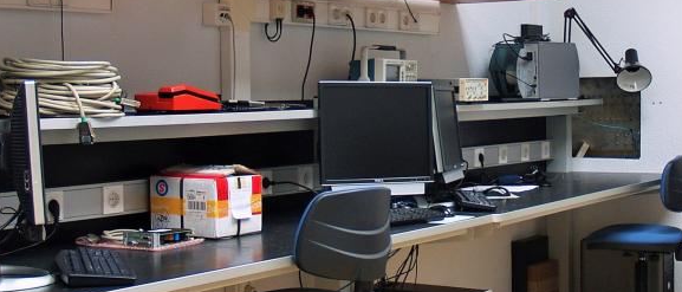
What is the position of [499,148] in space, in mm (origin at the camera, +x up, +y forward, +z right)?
(-10, 5060, 683)

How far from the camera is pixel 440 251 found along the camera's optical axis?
481cm

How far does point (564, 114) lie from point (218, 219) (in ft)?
8.39

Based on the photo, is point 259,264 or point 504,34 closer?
point 259,264

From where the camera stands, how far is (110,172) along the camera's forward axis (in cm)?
343

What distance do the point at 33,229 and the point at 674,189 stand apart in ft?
9.69

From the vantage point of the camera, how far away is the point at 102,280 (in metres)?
2.61

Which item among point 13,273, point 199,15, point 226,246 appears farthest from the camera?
point 199,15

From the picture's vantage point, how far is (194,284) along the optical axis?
2.72 metres

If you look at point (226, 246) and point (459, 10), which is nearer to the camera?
point (226, 246)

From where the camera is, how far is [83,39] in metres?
3.39

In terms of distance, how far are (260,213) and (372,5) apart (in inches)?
50.1

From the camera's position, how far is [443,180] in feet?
13.9

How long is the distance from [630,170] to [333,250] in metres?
2.79

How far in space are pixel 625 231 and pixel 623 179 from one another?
9.1 inches

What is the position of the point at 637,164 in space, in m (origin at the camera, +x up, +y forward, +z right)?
(-0.09, 5.40, 1.38)

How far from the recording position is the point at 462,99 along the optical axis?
4.50 meters

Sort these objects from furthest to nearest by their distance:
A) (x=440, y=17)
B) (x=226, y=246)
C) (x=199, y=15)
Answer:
(x=440, y=17) → (x=199, y=15) → (x=226, y=246)

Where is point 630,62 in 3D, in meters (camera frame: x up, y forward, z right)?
(0.37, 5.13, 1.28)

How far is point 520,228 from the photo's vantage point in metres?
5.44

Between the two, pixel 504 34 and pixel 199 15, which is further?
pixel 504 34

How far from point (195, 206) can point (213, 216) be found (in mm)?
70

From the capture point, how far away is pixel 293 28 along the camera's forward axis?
4.10 m
